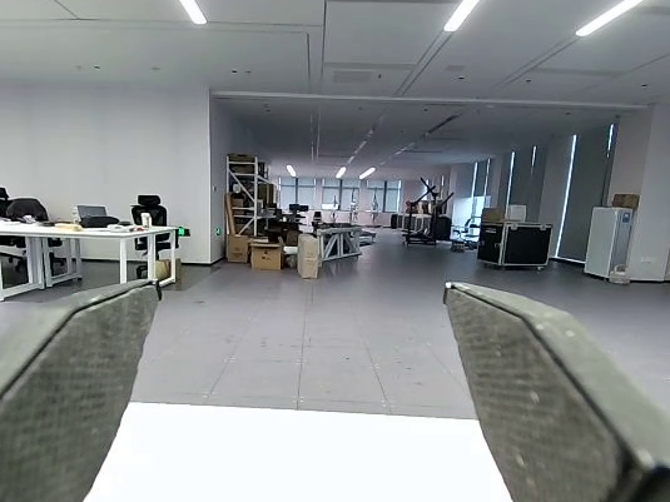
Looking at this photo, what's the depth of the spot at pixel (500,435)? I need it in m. roughly 0.077 m
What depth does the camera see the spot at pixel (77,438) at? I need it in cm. roughly 7.3 cm
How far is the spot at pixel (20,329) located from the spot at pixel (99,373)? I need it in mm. roughly 17 mm
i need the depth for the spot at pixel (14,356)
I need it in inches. roughly 2.5 in
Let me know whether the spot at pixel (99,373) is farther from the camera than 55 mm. yes
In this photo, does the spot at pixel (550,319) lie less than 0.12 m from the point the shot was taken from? yes
